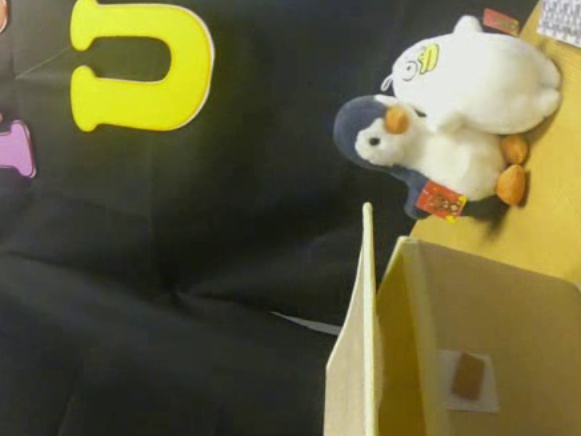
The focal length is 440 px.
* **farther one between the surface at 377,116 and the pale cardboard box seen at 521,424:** surface at 377,116
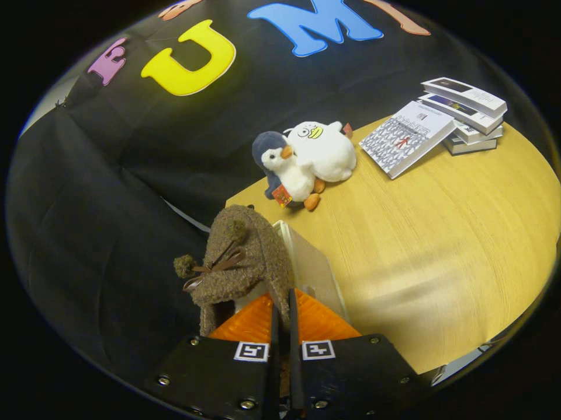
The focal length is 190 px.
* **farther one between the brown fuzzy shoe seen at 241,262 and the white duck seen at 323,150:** white duck
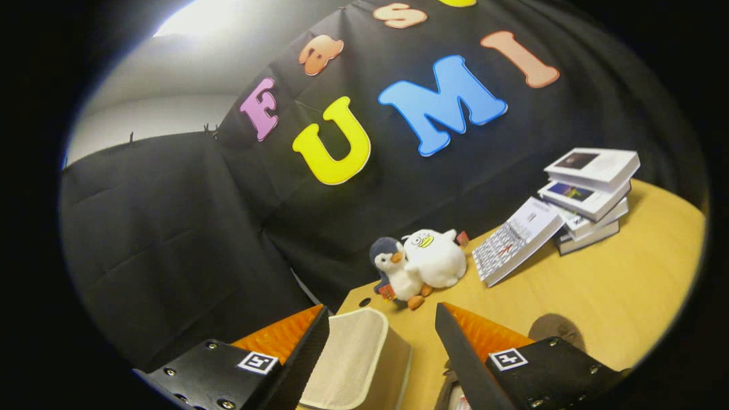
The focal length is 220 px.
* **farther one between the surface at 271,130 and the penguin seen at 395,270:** surface at 271,130
